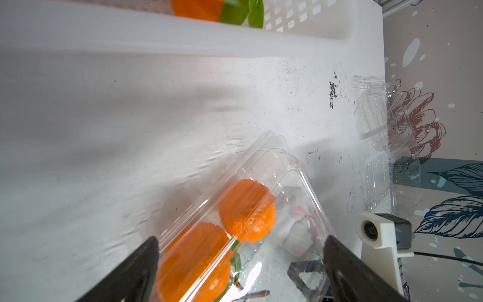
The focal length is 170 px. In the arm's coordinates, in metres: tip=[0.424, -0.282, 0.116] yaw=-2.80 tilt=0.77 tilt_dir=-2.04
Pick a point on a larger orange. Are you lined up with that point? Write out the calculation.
Larger orange: at (247, 218)
Going straight down, the gripper lands at: (186, 202)
Gap right in the picture: about 0.043 m
Gap up in the picture: about -0.010 m
Picture right, in the arm's axes = (cos(yaw), sin(yaw)) = (cos(-2.80), sin(-2.80)) = (-0.942, -0.335)
Picture up, in the arm's axes = (-sin(yaw), cos(yaw)) = (0.335, -0.942)
Move = gap right * picture right + gap up * picture up = 0.043 * (-0.942, -0.335) + (-0.010) * (0.335, -0.942) = (-0.044, -0.005) m
New position = tip + move = (0.424, -0.282) + (-0.044, -0.005) = (0.380, -0.287) m
Length of the move = sqrt((-0.044)^2 + (-0.005)^2) = 0.044 m
Lined up (within 0.02 m)? 0.044 >= 0.02, so no
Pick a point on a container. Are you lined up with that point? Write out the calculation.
Container: at (275, 265)
Going straight down, the gripper lands at: (186, 202)
Gap right in the picture: about 0.131 m
Gap up in the picture: about -0.106 m
Picture right, in the arm's axes = (cos(yaw), sin(yaw)) = (cos(-2.80), sin(-2.80)) = (-0.942, -0.335)
Picture up, in the arm's axes = (-sin(yaw), cos(yaw)) = (0.335, -0.942)
Move = gap right * picture right + gap up * picture up = 0.131 * (-0.942, -0.335) + (-0.106) * (0.335, -0.942) = (-0.159, 0.056) m
New position = tip + move = (0.424, -0.282) + (-0.159, 0.056) = (0.265, -0.226) m
Length of the move = sqrt((-0.159)^2 + 0.056^2) = 0.169 m
Lined up (within 0.02 m)? 0.169 >= 0.02, so no
